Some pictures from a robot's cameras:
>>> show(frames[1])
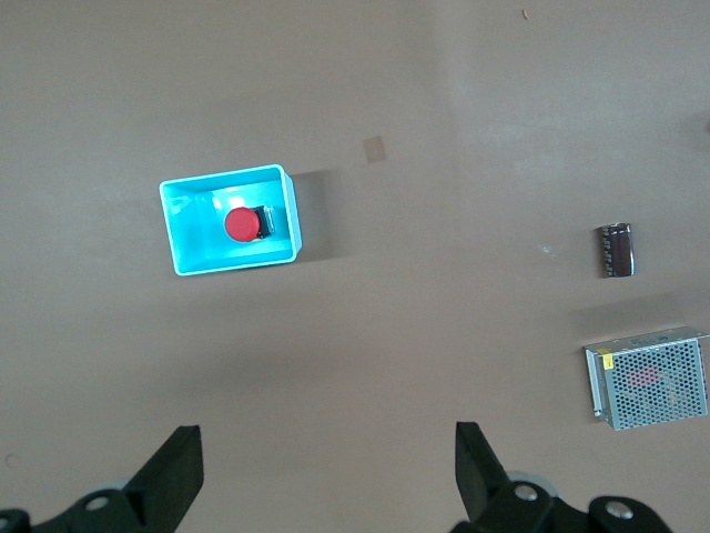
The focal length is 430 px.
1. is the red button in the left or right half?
Left
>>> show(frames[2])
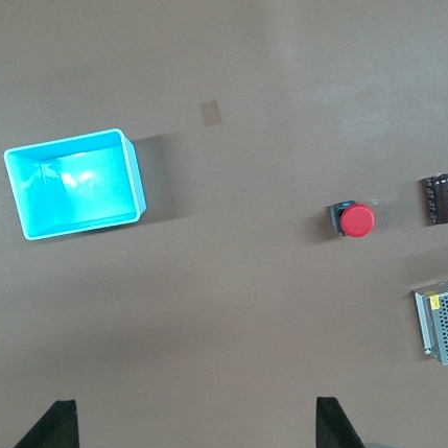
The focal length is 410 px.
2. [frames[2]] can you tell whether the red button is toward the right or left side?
Right
